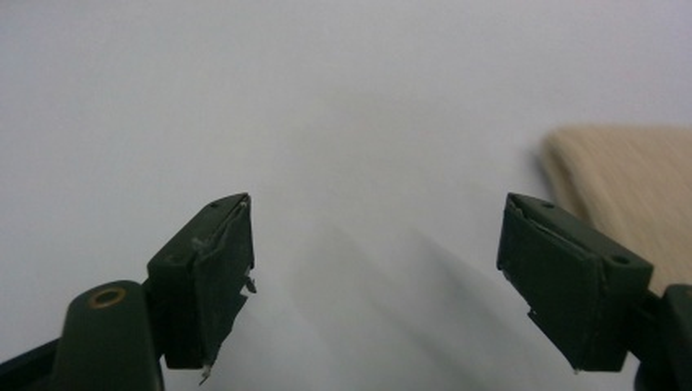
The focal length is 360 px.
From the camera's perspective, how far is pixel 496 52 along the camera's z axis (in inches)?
7.13

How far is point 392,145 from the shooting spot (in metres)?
0.149

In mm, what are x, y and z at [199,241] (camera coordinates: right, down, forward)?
(-28, 9, 68)

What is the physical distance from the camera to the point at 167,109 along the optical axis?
161mm

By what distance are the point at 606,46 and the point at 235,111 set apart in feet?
0.630

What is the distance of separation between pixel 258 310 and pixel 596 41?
0.213 meters

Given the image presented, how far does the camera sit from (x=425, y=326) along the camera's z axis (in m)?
0.114

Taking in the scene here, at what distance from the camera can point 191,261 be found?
0.063 metres

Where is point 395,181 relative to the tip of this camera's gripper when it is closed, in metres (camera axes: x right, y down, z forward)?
(0.011, -0.012, 0.028)

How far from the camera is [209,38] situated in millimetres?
186

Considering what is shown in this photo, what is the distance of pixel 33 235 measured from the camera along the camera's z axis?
13.0cm

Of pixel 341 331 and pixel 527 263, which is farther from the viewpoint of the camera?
pixel 341 331

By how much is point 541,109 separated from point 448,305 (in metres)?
0.103

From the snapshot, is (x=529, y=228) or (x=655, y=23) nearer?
(x=529, y=228)

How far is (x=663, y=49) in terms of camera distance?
18.2 cm

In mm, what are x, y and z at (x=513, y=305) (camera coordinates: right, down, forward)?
(55, 37, 117)

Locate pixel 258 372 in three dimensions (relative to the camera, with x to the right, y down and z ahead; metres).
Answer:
(-0.026, 0.054, 0.108)

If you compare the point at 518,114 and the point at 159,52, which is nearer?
the point at 518,114

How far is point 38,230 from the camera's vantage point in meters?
0.131

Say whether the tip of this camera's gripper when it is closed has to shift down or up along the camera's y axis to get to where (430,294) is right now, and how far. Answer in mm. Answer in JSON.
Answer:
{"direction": "down", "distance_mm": 27}

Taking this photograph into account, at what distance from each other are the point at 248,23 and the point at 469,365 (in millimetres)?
191

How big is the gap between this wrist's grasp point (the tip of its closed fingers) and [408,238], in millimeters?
23

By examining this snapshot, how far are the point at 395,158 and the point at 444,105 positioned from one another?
1.54 inches

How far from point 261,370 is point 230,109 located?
10.9 centimetres

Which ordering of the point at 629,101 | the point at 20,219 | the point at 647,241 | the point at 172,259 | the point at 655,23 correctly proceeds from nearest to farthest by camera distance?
the point at 172,259 < the point at 647,241 < the point at 20,219 < the point at 629,101 < the point at 655,23

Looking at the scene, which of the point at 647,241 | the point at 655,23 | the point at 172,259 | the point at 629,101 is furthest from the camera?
the point at 655,23

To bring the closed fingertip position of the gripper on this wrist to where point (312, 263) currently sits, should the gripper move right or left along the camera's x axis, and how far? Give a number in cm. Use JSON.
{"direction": "left", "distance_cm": 2.0}
